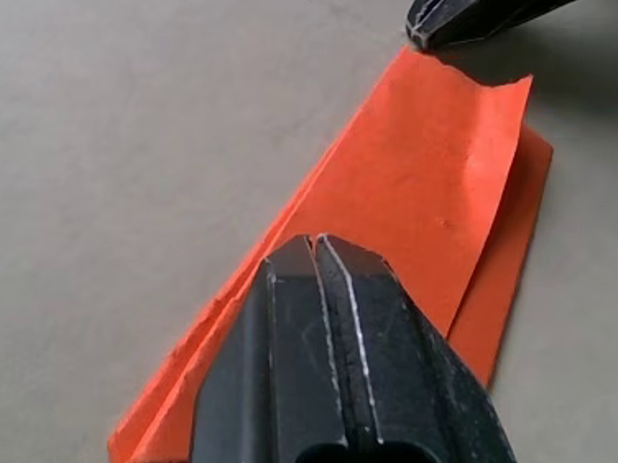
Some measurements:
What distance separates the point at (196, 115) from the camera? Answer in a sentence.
The range from the camera to the point at (196, 115) is 123 millimetres.
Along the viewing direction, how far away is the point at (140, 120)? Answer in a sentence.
Looking through the camera, the point at (140, 120) is about 118 millimetres away.
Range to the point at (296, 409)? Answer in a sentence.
The camera is separated from the point at (296, 409) by 61 millimetres.
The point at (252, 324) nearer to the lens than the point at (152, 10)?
Yep
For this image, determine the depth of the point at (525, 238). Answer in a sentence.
The distance from the camera to the point at (525, 238) is 127 millimetres.
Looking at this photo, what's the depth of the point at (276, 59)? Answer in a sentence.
The z-distance from the camera to the point at (276, 59) is 138 millimetres.
